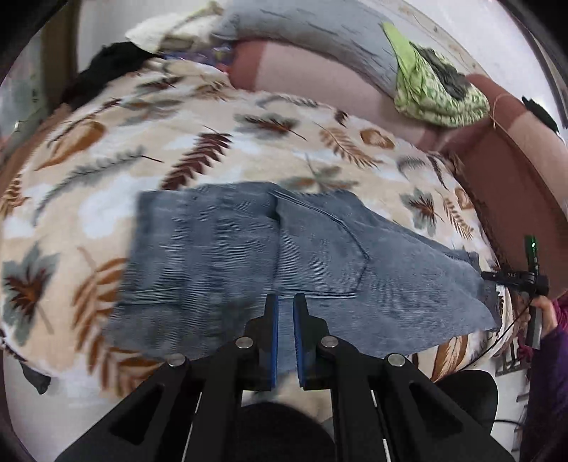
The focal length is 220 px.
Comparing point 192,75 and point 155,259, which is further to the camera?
point 192,75

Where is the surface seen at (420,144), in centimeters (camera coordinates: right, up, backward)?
(53.5, 39.1, -66.0)

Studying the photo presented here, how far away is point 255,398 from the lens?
0.561 ft

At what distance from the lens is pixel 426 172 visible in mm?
543

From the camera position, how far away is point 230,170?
0.301 metres

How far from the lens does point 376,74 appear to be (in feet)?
1.560

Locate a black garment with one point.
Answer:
[106,67]

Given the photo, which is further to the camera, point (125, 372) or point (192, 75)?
point (192, 75)

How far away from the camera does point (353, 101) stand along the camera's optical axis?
1.850 feet

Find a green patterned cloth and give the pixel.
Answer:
(436,92)

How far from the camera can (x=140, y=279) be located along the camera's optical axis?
0.524 feet

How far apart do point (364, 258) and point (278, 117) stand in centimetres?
37.5

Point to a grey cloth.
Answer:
(312,32)

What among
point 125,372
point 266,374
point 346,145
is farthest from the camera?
point 346,145

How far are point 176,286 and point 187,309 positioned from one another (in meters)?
0.021

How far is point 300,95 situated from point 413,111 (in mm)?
370

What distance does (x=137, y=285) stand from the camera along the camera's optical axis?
0.158m

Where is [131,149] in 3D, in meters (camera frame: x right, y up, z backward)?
(-0.241, 0.151, -0.261)

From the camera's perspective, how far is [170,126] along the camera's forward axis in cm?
31.4

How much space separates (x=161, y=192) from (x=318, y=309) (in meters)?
0.201

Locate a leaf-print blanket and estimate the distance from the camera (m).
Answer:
(177,141), 0.300 m
